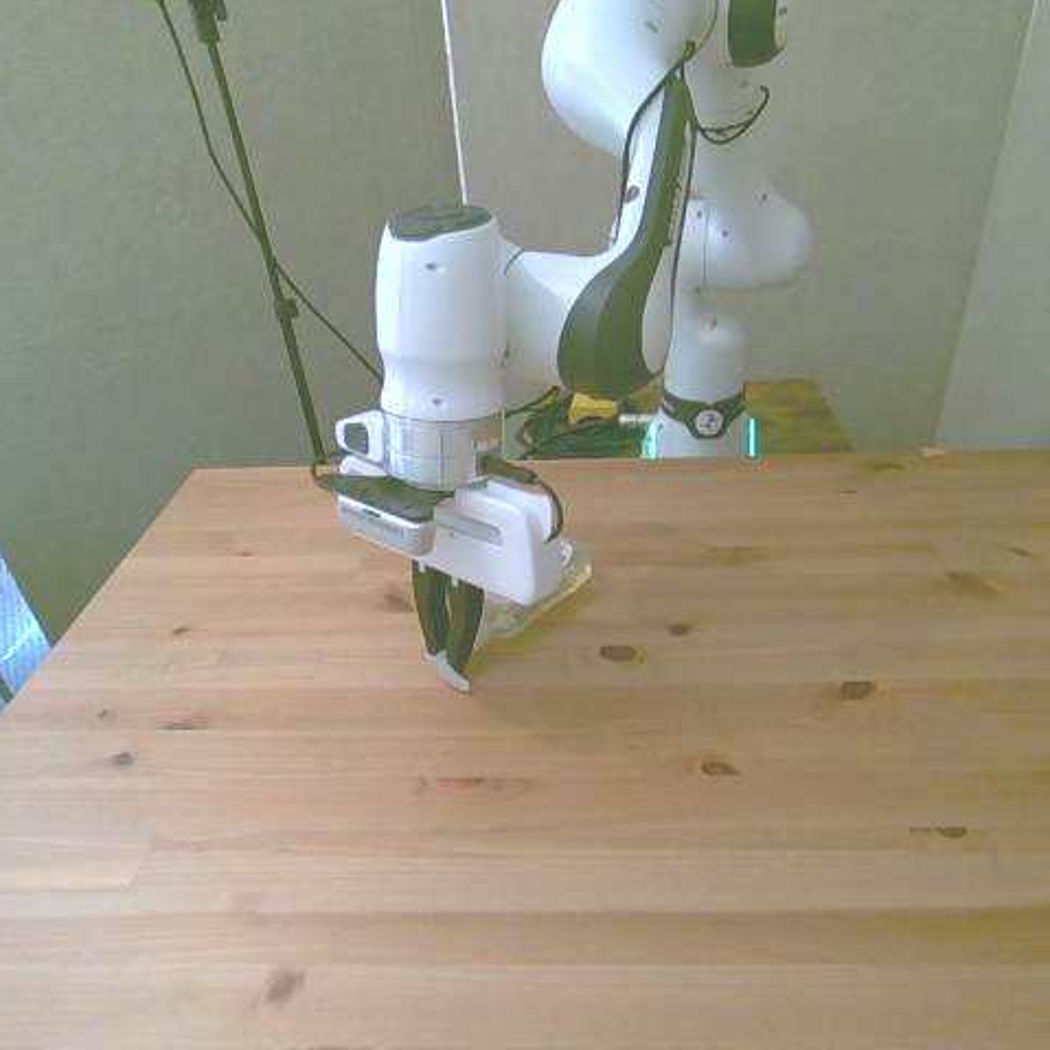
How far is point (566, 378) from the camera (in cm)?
61.3
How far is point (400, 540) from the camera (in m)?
0.661
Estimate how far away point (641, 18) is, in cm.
64.6
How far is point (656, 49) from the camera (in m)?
0.644
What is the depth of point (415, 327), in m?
0.546
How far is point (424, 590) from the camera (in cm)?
67.4
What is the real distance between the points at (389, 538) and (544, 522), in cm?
15.1
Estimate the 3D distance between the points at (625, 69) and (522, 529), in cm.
35.1
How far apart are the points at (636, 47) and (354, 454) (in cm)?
36.9
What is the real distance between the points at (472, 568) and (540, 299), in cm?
19.6
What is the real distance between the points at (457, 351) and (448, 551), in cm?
15.2
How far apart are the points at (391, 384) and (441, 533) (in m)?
0.116
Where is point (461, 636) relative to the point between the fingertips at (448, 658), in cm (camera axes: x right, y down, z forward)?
1.4, -2.1, -2.7
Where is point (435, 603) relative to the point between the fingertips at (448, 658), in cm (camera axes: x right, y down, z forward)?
-0.7, -4.7, -2.1
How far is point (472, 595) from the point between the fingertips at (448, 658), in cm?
7.4
